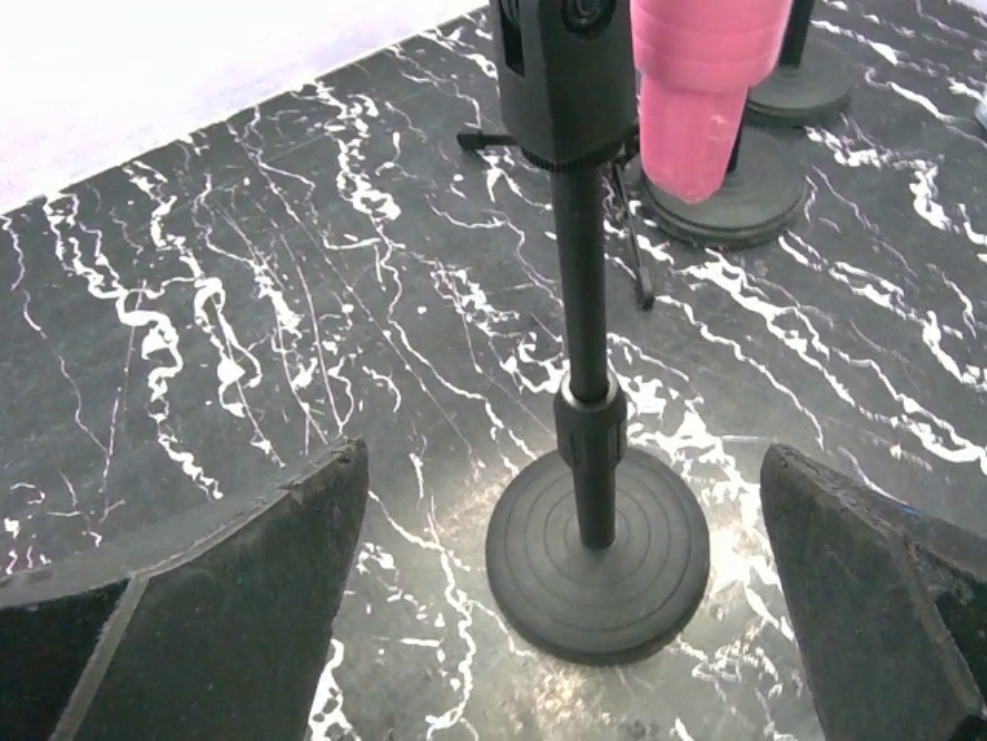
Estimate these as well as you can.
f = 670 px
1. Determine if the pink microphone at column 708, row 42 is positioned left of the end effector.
no
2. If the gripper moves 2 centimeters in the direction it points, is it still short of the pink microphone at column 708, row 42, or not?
yes
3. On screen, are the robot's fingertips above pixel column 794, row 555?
yes
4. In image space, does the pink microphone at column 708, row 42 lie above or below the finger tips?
above
